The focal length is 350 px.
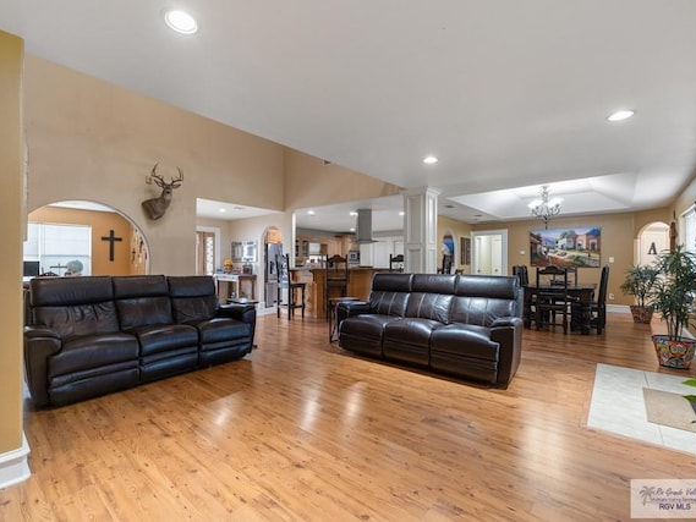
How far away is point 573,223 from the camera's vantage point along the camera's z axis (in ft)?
28.9

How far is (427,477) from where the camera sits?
6.21ft

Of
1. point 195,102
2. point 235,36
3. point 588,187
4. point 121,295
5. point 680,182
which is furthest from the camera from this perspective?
point 588,187

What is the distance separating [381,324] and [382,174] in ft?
6.94

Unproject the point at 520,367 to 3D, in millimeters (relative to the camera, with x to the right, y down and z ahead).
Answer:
(1886, 1170, 3921)

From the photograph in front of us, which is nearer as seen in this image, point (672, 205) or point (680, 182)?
point (680, 182)

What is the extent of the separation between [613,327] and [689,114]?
15.8 feet

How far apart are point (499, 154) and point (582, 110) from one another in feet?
3.75

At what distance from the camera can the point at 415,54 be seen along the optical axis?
2037mm

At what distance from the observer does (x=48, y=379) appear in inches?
99.9

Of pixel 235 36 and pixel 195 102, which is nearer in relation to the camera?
pixel 235 36

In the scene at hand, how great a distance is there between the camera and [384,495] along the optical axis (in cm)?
173

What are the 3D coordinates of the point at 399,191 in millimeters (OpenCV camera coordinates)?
(877, -1212, 6079)

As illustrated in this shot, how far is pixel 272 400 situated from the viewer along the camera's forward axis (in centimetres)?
284

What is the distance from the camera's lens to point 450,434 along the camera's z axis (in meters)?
2.38

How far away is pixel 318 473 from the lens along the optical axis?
189 centimetres

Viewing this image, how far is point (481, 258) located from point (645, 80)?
9.35 m

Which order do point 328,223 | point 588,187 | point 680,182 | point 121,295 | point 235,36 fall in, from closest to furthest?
1. point 235,36
2. point 121,295
3. point 680,182
4. point 588,187
5. point 328,223

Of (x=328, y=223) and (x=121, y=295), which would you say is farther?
(x=328, y=223)

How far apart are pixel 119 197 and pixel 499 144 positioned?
17.5ft

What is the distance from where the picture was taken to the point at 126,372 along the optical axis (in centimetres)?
297

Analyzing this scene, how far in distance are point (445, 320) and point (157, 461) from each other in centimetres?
322

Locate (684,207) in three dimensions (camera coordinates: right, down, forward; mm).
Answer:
(5213, -838, 5681)
